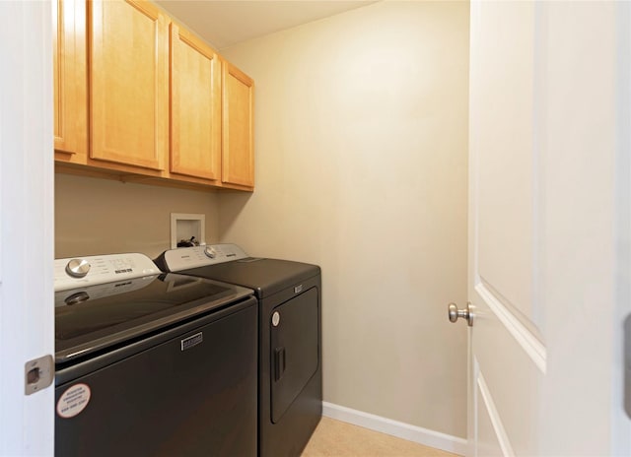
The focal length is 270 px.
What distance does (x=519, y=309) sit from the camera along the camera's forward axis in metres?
0.46

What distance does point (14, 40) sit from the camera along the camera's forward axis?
405 millimetres

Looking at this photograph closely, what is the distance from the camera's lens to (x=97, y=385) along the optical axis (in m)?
0.62

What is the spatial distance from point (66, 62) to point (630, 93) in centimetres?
145

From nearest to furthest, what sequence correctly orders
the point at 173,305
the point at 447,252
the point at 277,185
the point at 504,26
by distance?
the point at 504,26 → the point at 173,305 → the point at 447,252 → the point at 277,185

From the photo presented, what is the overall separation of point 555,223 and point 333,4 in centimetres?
193

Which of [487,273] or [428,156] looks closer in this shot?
[487,273]

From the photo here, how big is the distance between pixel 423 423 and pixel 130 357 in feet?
5.39

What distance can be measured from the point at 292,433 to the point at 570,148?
166 centimetres

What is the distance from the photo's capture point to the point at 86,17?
3.42 feet

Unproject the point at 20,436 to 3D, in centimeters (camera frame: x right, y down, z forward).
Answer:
(-45, 32, 42)

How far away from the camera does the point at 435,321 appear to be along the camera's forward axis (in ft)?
5.17

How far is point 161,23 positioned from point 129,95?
430 mm

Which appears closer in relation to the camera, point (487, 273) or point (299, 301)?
point (487, 273)

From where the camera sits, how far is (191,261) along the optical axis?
5.48ft

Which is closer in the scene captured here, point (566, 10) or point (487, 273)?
point (566, 10)

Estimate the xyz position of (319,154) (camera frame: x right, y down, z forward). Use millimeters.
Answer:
(30, -496, 1830)

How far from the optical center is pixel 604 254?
24cm

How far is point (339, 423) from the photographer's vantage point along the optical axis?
1767mm

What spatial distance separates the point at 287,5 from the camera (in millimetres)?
1681

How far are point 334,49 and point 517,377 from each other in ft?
6.35

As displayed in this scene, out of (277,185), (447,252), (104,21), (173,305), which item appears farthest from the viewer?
(277,185)

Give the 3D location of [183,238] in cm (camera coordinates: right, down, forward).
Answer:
(-94, 7, 196)
